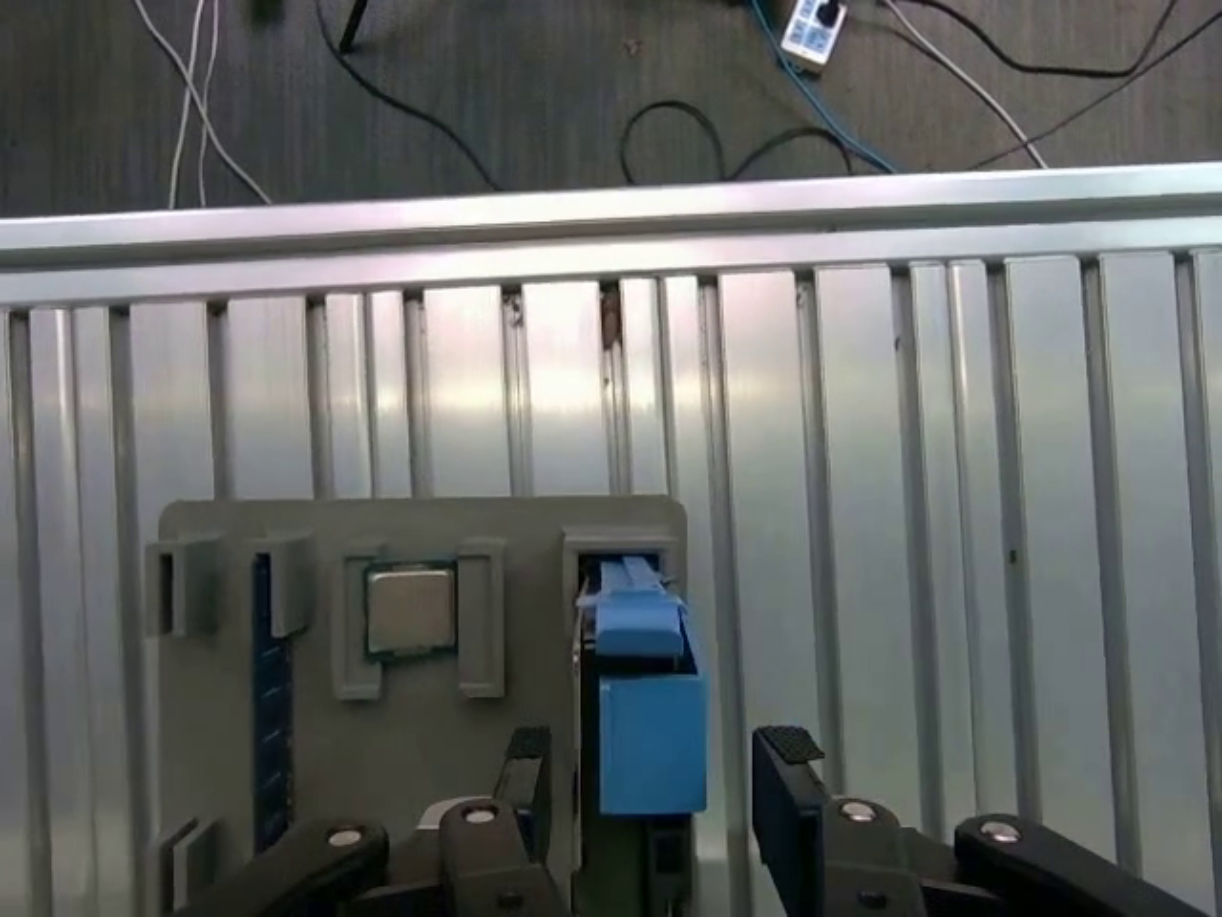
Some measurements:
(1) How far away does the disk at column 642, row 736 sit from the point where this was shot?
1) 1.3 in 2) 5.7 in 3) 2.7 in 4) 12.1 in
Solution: 2
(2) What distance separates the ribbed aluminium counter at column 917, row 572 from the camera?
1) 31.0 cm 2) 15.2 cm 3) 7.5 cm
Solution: 1
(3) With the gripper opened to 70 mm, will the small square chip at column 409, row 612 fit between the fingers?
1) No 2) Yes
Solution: 2
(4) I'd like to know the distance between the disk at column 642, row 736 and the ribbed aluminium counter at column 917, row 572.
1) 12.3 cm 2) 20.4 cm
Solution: 2
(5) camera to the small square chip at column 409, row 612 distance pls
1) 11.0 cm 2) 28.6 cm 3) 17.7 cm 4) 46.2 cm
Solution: 2
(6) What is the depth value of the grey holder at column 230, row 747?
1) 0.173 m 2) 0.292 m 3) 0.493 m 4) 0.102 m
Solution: 2
